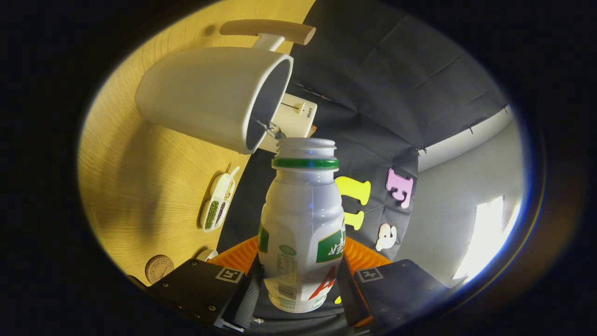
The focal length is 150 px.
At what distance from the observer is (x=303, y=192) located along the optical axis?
0.081 meters

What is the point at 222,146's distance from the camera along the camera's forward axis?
0.089 meters

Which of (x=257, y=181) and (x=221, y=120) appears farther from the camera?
(x=257, y=181)

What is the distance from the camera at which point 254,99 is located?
0.062 meters

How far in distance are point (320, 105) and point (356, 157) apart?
0.496 metres

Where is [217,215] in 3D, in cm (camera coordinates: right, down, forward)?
(-20.4, 11.4, 31.7)

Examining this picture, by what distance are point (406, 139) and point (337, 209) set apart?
1.610 m

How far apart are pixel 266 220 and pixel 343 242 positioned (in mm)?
53

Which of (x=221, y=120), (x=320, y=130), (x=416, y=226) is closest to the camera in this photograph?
(x=221, y=120)

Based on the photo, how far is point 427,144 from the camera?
1238 millimetres

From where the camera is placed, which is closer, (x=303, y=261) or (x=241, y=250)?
(x=303, y=261)

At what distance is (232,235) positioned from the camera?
23.78 inches

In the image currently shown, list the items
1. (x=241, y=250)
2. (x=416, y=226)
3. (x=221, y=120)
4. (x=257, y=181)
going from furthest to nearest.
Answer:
1. (x=416, y=226)
2. (x=257, y=181)
3. (x=241, y=250)
4. (x=221, y=120)

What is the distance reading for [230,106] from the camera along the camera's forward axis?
6.2 cm

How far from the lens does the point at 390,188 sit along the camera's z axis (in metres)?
1.042

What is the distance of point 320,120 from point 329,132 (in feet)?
0.369

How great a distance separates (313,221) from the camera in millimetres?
78

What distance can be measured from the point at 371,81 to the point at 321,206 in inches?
46.54

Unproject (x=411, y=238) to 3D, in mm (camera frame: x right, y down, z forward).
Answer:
(1633, 1104, 1643)

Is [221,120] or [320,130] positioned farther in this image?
[320,130]

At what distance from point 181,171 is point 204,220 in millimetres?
149

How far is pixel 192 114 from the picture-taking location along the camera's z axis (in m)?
0.065

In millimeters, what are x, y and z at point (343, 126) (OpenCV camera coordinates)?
(299, -388, 1015)
